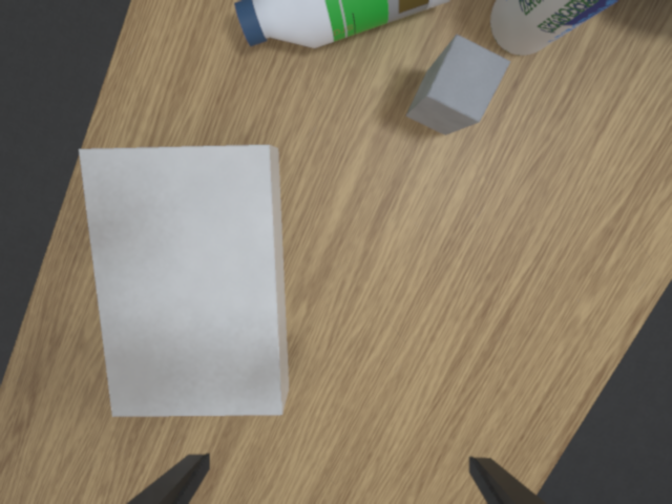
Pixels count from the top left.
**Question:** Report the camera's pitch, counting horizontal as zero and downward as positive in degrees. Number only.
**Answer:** 80

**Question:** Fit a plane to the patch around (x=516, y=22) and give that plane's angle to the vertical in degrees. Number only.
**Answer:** 0

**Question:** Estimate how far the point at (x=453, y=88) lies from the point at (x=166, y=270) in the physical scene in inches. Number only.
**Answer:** 9.6

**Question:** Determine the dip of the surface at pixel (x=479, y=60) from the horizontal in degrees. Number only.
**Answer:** 0

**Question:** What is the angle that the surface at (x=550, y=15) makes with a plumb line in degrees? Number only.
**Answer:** 0

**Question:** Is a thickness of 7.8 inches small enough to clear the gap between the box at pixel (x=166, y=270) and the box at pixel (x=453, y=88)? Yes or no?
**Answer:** no

